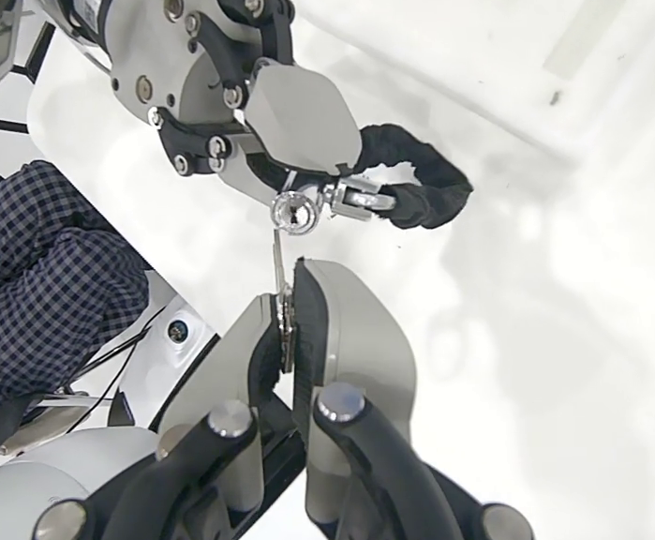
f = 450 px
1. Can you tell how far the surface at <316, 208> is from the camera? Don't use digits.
eighteen centimetres
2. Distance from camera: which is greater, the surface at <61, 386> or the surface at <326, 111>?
the surface at <61, 386>
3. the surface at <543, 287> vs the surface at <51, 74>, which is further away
the surface at <51, 74>
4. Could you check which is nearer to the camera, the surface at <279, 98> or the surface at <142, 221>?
the surface at <279, 98>
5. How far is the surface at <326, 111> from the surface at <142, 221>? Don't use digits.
forty-six centimetres
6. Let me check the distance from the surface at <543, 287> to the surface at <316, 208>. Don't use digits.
thirty-two centimetres
